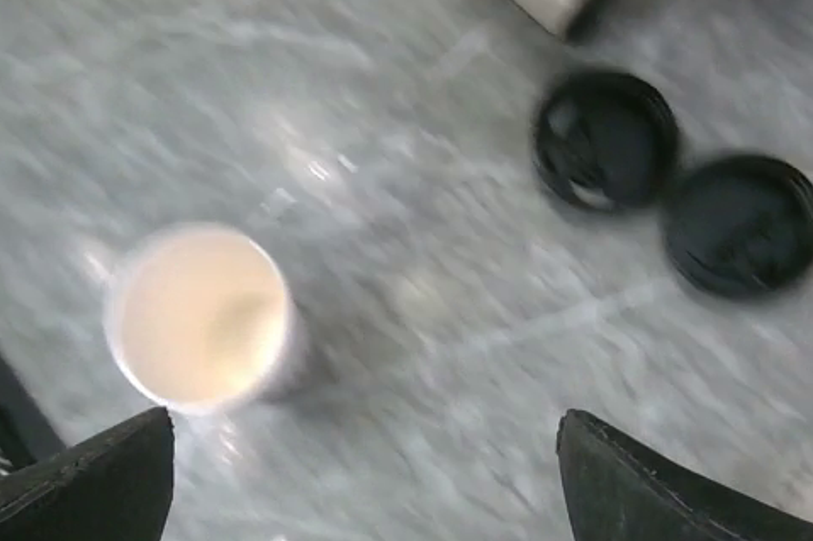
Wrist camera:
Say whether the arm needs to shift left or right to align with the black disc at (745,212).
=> right
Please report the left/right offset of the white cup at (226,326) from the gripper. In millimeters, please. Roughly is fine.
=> left: 101
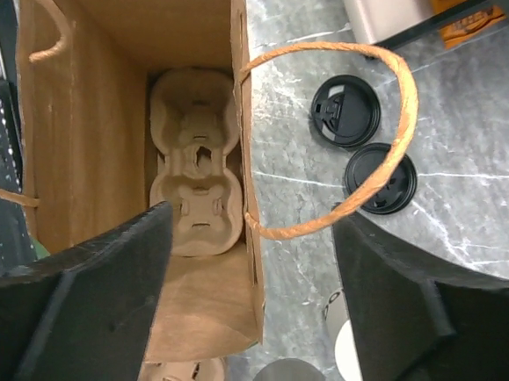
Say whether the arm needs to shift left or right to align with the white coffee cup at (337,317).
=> right
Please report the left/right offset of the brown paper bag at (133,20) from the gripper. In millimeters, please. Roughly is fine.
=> left: 95
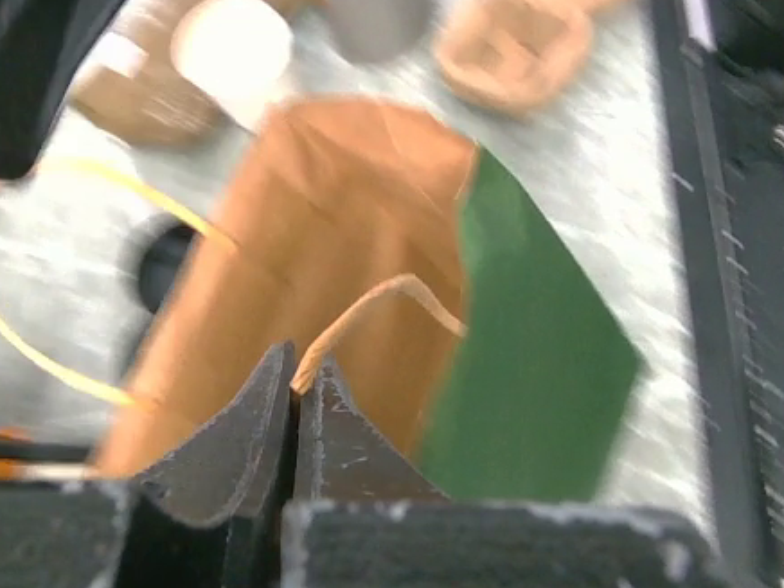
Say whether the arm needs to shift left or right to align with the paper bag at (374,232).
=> right
